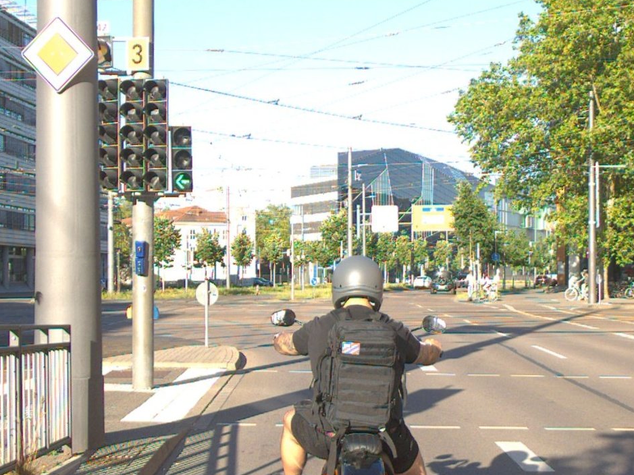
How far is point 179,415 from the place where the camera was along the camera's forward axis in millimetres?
11472

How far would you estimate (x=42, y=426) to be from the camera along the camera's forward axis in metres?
7.36

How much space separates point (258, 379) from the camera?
1547 centimetres

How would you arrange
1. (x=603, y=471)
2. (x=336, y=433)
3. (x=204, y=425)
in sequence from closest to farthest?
(x=336, y=433), (x=603, y=471), (x=204, y=425)

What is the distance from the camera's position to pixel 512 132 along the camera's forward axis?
6233cm

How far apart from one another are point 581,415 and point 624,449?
2.21 metres

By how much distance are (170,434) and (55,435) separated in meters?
2.13

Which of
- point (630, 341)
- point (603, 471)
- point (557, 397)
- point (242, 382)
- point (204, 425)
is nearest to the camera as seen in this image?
point (603, 471)

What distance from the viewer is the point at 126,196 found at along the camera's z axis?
13.9 meters

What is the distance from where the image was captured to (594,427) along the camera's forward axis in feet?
36.2

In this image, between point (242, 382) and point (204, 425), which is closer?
point (204, 425)

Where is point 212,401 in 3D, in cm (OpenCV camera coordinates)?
(-123, 184, 1281)

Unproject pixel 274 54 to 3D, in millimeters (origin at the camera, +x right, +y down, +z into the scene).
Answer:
(-853, -3506, 22148)

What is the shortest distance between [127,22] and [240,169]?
99.0 feet

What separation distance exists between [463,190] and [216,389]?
6227 cm

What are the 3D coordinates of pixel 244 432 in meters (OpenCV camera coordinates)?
(-0.70, 1.78, 10.37)

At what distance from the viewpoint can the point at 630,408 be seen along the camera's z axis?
12672mm

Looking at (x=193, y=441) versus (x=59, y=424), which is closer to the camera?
(x=59, y=424)

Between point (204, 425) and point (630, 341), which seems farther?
point (630, 341)

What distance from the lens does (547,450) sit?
31.6ft

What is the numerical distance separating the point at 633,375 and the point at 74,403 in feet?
36.2

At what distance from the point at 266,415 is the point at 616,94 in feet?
172

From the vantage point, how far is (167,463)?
8698mm
